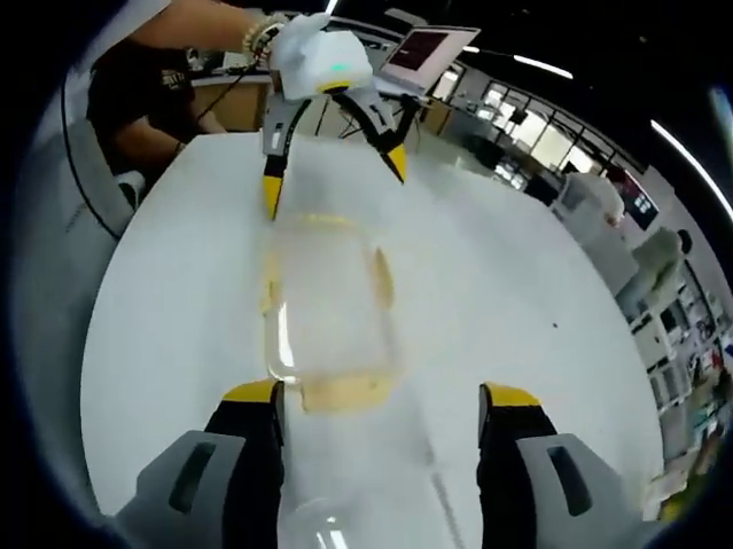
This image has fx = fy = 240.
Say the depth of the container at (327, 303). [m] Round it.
Roughly 0.21 metres

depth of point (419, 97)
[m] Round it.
Roughly 0.43 metres

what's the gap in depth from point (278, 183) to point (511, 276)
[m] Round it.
Roughly 0.12 metres

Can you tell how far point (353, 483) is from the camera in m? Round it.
Roughly 0.12 metres

